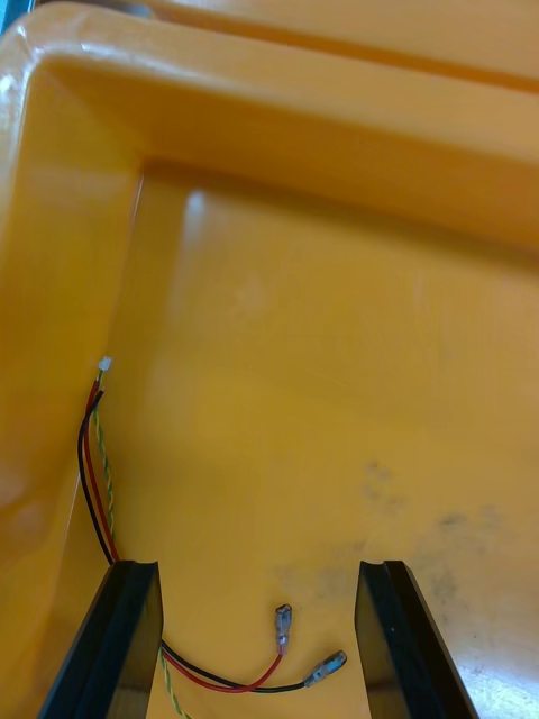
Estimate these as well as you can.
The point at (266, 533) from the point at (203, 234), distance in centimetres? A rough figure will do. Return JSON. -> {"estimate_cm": 13}
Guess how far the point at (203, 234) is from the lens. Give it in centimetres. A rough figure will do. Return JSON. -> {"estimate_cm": 18}
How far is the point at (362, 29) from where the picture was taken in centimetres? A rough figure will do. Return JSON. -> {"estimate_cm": 11}
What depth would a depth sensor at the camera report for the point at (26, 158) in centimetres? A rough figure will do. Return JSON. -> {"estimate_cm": 13}
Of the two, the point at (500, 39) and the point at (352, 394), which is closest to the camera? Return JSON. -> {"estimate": "point at (500, 39)"}
